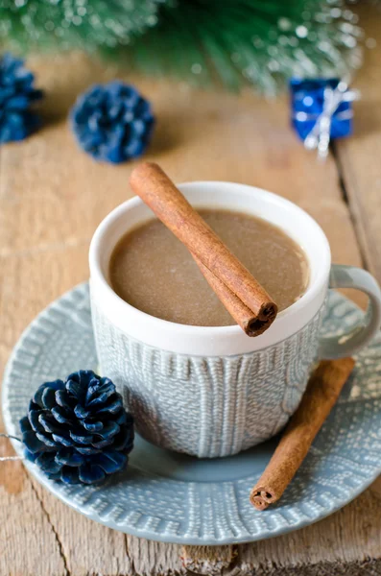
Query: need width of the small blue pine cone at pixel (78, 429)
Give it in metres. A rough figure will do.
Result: 0.04 metres.
